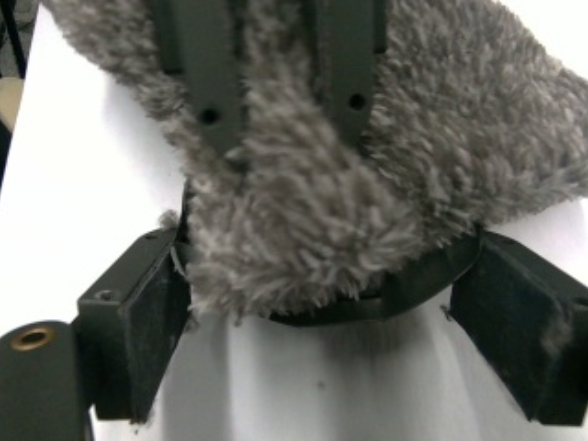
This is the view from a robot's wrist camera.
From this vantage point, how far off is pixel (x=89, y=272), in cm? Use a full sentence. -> The camera sees pixel (x=89, y=272) at a depth of 11.1 centimetres.
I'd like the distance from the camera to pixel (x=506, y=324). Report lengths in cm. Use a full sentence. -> The z-distance from the camera to pixel (x=506, y=324) is 7.3 centimetres.
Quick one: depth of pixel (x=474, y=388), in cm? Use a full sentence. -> Looking through the camera, pixel (x=474, y=388) is about 10.5 centimetres away.
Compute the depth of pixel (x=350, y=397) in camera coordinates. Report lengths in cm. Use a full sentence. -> The photo places pixel (x=350, y=397) at a depth of 10.2 centimetres.
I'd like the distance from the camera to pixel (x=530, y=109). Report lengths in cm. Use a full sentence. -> From the lens, pixel (x=530, y=109) is about 9.3 centimetres away.
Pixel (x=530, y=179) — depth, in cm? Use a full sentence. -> The range from the camera to pixel (x=530, y=179) is 8.6 centimetres.
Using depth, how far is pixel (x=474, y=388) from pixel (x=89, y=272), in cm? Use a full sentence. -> The distance of pixel (x=474, y=388) from pixel (x=89, y=272) is about 11.0 centimetres.
